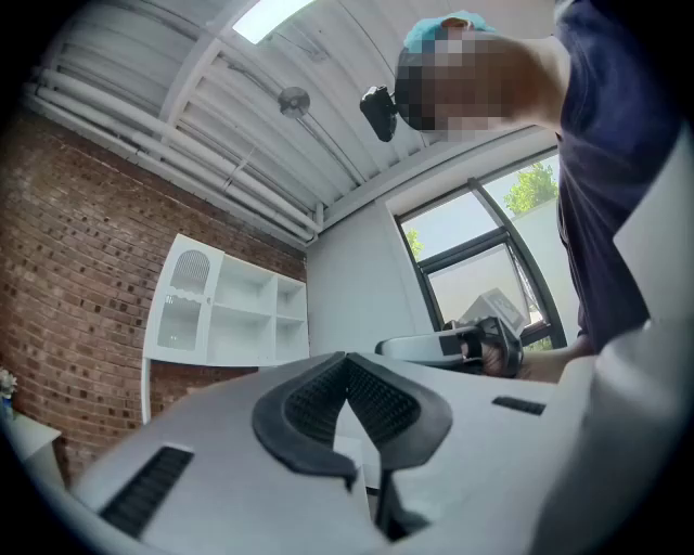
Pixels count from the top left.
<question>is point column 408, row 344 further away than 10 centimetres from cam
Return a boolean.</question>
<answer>true</answer>
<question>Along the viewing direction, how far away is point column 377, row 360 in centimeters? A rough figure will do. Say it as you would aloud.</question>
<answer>nine centimetres</answer>
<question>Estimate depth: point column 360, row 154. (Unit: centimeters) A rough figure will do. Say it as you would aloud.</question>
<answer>one hundred thirty-eight centimetres</answer>
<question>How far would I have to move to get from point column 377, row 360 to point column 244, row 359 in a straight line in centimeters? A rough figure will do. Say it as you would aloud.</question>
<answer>one hundred twenty-three centimetres</answer>
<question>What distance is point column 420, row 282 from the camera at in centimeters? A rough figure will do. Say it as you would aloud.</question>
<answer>one hundred thirty-one centimetres</answer>
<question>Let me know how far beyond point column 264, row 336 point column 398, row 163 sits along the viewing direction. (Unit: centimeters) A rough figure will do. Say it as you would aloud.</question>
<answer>forty-four centimetres</answer>
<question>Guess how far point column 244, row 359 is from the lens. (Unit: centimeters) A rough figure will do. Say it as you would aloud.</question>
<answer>ninety-five centimetres</answer>
